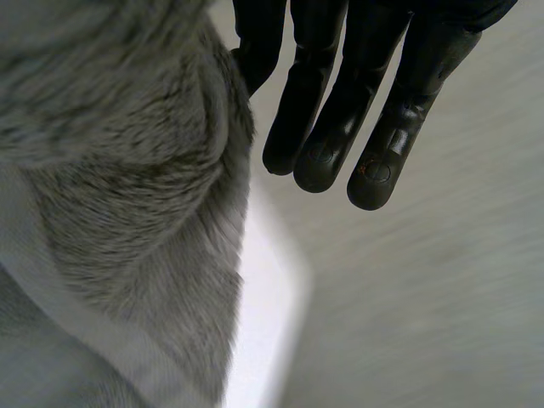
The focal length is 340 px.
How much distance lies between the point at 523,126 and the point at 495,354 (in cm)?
42.8

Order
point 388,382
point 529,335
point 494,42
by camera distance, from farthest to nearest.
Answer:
1. point 388,382
2. point 529,335
3. point 494,42

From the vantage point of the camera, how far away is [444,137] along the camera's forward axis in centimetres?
54.0

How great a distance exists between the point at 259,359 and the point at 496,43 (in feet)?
1.849

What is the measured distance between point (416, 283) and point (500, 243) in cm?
15.6

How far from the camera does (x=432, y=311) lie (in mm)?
641

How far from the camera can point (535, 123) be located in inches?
19.71

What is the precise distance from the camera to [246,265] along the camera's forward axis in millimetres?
514

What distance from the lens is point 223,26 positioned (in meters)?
0.580

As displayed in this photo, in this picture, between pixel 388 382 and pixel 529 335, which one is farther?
pixel 388 382

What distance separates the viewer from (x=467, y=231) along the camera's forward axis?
1.892 ft

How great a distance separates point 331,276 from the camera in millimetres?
678

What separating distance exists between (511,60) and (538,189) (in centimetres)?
20.6

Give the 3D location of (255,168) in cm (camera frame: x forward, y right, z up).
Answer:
(64.8, -2.6, 6.3)

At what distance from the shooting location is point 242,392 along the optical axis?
1.328ft

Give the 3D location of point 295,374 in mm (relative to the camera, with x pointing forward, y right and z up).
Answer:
(788, 62, -410)

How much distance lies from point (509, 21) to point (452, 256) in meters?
0.376

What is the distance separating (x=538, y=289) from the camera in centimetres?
57.4

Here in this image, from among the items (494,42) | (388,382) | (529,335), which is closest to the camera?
(494,42)

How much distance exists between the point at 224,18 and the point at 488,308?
702 millimetres

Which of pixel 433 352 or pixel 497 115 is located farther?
pixel 433 352

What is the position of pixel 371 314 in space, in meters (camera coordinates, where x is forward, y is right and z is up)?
(0.679, 0.207, -0.230)
